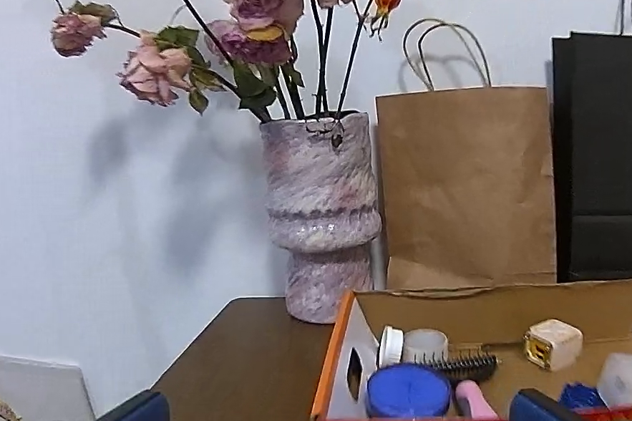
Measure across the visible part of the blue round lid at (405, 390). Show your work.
True size ≈ 6.6 cm
Opposite edges: (367, 390), (450, 390)
Size in the image = 450 − 367 = 83 px
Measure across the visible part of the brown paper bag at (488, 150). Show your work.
True size ≈ 20.3 cm
Opposite edges: (380, 157), (550, 147)
Size in the image = √((550 − 380)² + (157 − 147)²) = 170 px
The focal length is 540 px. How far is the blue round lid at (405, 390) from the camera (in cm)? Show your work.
Distance = focal length × true size / size in the image = 540 × 6.6 / 83 = 42.9 cm
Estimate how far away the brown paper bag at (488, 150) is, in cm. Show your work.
Distance = focal length × true size / size in the image = 540 × 20.3 / 170 = 64.5 cm
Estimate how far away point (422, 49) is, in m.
0.619
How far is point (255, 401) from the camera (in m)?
0.477
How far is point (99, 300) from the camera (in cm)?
82.3
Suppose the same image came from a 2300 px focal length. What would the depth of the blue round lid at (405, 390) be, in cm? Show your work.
Distance = focal length × true size / size in the image = 2300 × 6.6 / 83 = 182.9 cm
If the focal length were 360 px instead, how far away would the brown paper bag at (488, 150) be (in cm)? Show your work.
Distance = focal length × true size / size in the image = 360 × 20.3 / 170 = 43.0 cm
